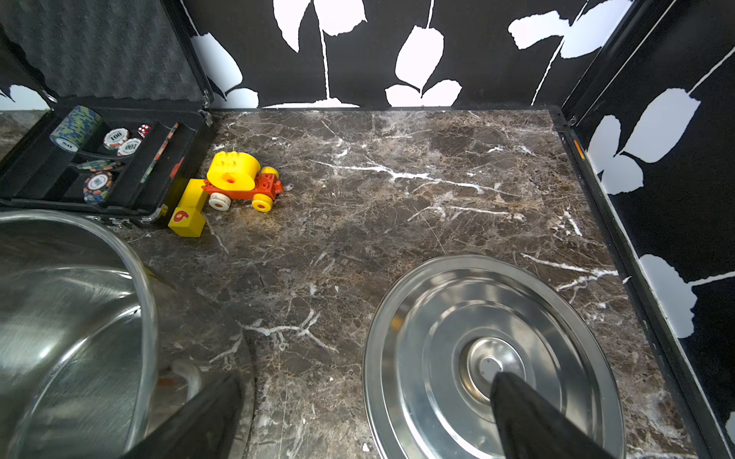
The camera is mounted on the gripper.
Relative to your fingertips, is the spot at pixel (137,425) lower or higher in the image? lower
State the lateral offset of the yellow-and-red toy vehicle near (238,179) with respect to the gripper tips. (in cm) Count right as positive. -17.2
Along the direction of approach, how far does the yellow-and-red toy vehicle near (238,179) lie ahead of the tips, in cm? 27.9
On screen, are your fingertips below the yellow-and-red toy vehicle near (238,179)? yes
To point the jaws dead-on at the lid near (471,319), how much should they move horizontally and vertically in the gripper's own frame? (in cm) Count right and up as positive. [11.9, -12.0]
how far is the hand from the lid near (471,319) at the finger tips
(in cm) 23.1
